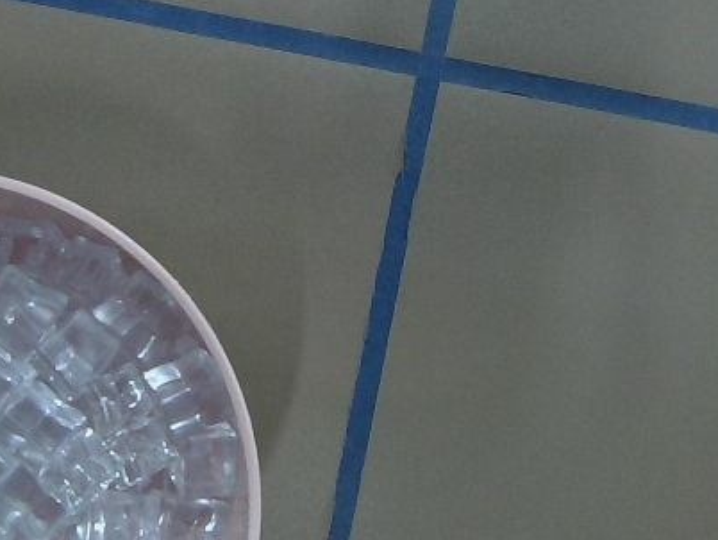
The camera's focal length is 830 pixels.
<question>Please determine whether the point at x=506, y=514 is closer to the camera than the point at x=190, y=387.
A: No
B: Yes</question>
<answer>A</answer>
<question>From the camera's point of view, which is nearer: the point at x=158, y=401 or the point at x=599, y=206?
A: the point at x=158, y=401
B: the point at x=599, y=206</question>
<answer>A</answer>
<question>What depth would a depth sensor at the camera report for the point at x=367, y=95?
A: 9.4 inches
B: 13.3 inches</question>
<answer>B</answer>
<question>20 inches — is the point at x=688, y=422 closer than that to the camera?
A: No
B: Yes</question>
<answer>B</answer>
